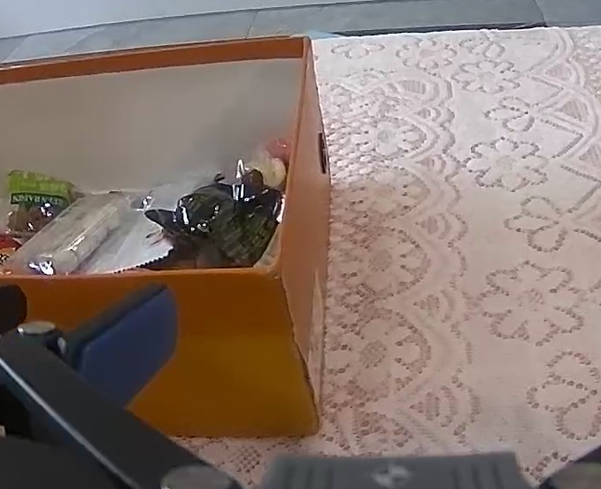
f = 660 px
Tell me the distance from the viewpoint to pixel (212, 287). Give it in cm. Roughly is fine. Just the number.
25
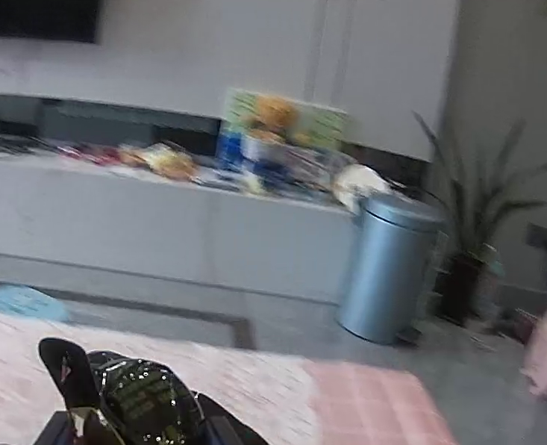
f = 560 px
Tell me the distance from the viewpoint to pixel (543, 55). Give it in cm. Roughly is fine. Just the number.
195
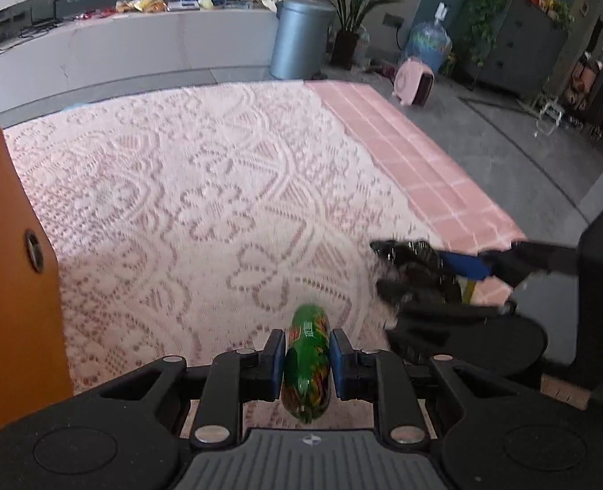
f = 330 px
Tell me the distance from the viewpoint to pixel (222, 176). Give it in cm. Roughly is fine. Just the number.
29
